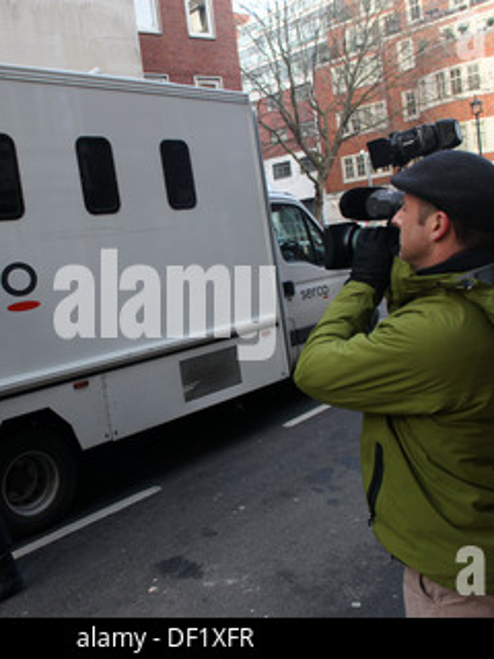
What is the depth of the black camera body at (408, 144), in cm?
225.0
